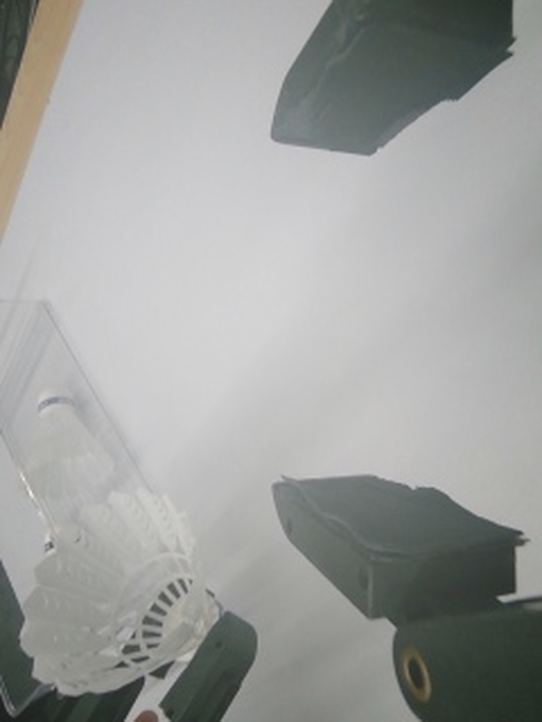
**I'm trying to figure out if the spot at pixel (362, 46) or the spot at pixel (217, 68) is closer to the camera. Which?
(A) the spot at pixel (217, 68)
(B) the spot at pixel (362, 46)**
B

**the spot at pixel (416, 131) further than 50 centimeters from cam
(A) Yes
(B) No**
B

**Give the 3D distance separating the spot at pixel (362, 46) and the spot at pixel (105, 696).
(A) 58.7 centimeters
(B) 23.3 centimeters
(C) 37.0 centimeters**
B

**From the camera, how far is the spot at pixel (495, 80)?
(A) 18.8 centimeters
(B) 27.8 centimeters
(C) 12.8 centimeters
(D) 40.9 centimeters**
A

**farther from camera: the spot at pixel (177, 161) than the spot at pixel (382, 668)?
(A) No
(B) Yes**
B

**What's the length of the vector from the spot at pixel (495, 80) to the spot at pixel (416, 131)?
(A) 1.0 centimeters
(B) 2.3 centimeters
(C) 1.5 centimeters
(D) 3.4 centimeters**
D

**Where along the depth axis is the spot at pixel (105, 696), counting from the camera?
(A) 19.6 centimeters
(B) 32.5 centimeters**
A

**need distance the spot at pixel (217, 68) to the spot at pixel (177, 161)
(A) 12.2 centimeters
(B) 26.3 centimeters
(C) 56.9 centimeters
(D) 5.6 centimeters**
D

